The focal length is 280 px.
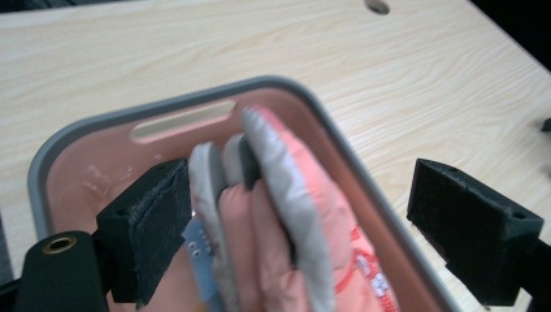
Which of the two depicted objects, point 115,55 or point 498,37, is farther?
point 498,37

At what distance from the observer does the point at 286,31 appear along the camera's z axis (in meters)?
0.399

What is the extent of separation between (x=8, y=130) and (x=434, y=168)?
13.08 inches

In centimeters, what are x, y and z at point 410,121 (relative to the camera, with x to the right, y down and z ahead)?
(17.8, -4.6, 37.3)

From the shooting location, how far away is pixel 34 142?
25.1 centimetres

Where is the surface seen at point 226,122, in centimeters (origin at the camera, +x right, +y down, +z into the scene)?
(-4.3, -2.9, 24.6)

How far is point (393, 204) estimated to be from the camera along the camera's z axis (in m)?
0.305

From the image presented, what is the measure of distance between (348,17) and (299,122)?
301mm

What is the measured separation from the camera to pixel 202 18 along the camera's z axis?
372 mm

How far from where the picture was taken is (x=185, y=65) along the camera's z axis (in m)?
0.330

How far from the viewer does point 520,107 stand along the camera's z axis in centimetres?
45.0

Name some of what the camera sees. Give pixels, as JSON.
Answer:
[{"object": "glove", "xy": [273, 169]}]

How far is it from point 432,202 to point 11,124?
1.100ft

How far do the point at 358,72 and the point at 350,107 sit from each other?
6.9 centimetres

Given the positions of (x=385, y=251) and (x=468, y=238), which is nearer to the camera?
(x=468, y=238)

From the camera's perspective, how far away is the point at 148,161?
23.2 centimetres

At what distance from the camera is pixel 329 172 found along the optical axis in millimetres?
228

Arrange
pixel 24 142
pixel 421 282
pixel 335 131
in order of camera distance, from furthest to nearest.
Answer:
pixel 24 142 → pixel 335 131 → pixel 421 282
